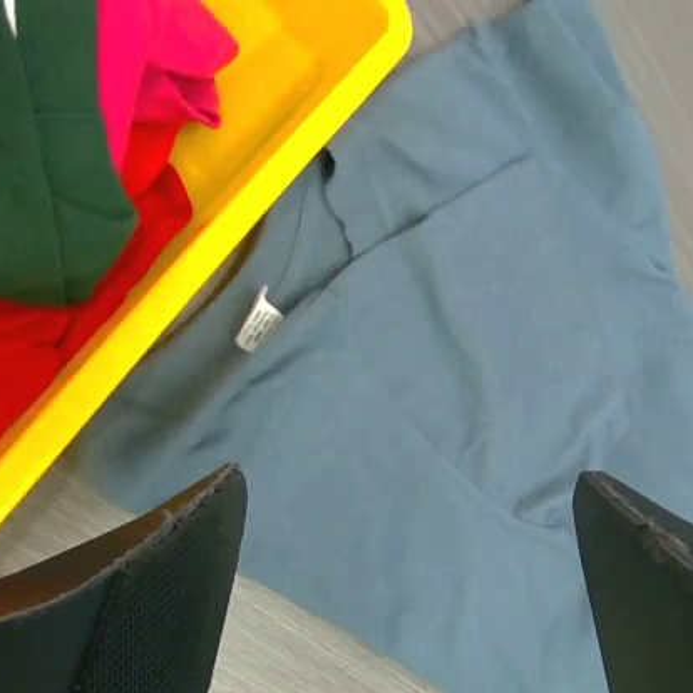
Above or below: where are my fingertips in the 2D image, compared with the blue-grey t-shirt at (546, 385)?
Below

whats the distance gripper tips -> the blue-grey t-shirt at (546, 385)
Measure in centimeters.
28.8 cm

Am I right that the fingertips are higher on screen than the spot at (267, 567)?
Yep

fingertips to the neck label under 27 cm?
Yep

